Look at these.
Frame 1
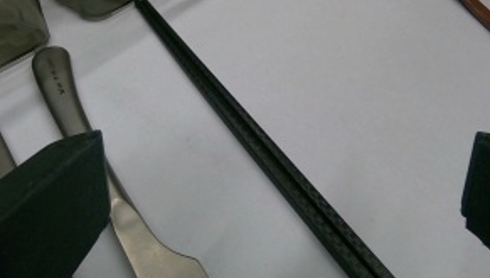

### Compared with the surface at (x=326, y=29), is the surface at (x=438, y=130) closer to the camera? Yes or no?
Yes

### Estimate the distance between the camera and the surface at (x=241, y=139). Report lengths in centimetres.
17.6 centimeters

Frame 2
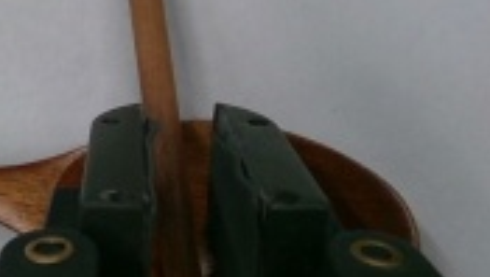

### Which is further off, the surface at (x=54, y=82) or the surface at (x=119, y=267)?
The surface at (x=54, y=82)

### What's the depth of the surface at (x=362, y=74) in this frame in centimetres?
13.9 centimeters

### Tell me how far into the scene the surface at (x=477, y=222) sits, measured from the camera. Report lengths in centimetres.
13.2 centimeters

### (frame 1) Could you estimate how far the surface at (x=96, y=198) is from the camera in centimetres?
8.1 centimeters

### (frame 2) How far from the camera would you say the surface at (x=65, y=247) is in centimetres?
6.7 centimeters

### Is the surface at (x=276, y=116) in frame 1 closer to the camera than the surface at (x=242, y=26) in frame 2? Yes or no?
No

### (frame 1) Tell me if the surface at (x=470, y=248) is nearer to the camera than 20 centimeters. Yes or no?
Yes

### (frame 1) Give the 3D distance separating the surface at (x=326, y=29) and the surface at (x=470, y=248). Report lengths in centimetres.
15.8 centimeters

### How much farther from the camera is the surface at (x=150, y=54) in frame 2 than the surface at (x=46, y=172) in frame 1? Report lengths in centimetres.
6.0 centimeters

